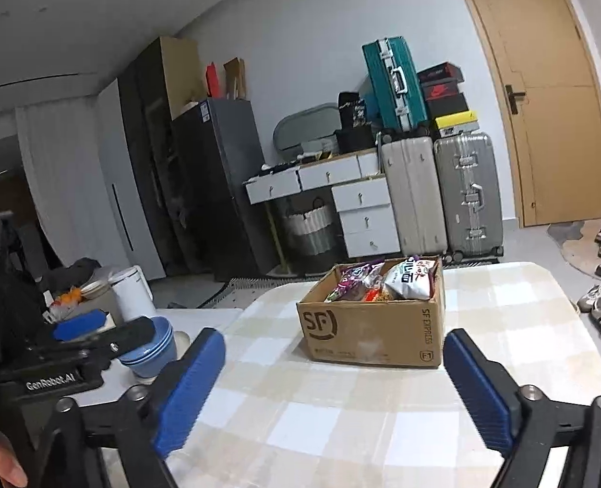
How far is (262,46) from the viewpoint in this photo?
7.179 ft

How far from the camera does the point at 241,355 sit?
0.537m

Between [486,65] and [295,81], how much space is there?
4.996 feet

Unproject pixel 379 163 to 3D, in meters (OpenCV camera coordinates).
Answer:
(0.475, -0.494, 1.704)

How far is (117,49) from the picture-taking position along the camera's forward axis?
2250 mm

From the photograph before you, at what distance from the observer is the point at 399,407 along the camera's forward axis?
31.2cm

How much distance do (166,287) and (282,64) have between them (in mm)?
2344

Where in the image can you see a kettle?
[131, 293]

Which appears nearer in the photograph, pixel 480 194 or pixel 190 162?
pixel 480 194

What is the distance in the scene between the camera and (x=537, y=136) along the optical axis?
1540 mm

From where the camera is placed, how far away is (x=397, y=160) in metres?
1.630

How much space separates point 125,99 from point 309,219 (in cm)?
257.2

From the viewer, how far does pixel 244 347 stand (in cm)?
56.1

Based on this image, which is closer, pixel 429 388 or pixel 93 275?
pixel 429 388

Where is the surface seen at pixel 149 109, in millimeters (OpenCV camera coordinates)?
(-1539, -1335, 2444)

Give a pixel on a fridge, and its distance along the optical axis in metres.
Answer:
[220,180], 2.198 metres

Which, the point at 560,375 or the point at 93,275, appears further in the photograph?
the point at 93,275

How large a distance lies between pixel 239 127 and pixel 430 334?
2282mm

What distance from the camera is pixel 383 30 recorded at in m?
1.759
